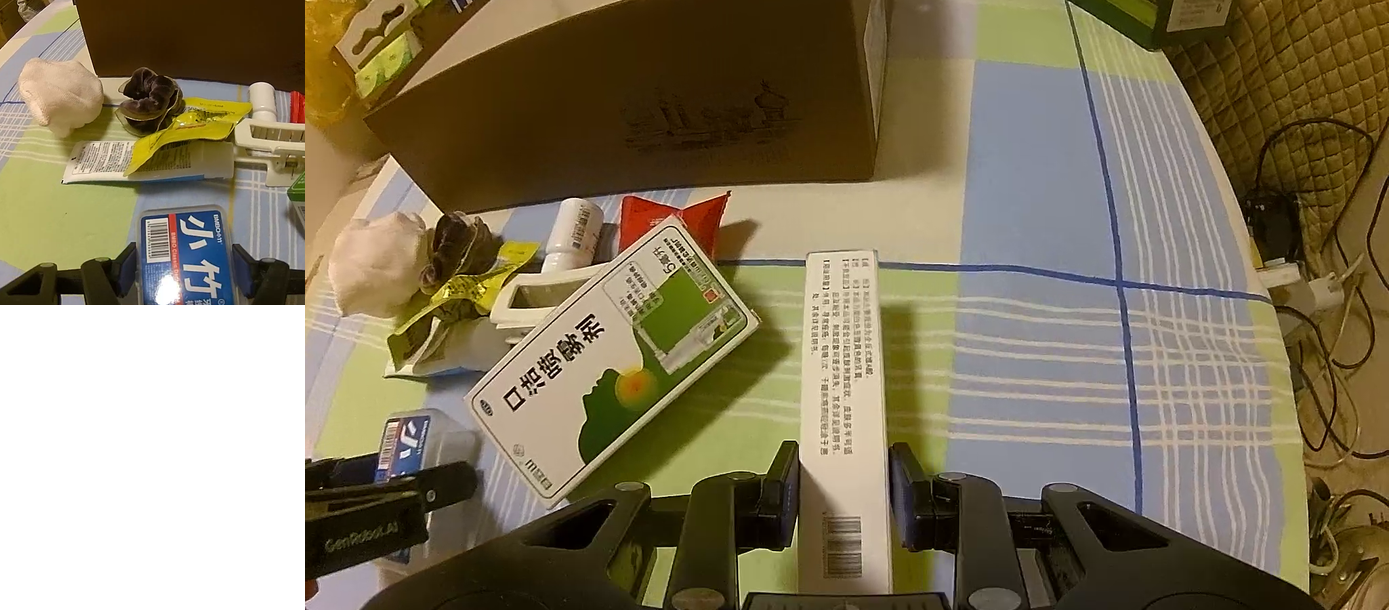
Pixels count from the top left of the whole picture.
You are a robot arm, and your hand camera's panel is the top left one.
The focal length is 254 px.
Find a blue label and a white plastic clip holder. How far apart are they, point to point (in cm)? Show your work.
Blue label: pixel (185, 254), depth ~ 13.1 cm
White plastic clip holder: pixel (281, 138), depth ~ 20.0 cm
Gap in the image plane ~ 11.1 cm
Depth gap = 20.0 - 13.1 = 6.9 cm
Distance = sqrt(gap in the image plane**2 + depth gap**2) = sqrt(11.1**2 + 6.9**2) = 13.1 cm
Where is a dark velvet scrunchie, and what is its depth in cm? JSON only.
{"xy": [150, 89], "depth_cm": 20.5}
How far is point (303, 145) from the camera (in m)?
0.182
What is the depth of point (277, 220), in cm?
18.0
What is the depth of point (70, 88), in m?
0.178
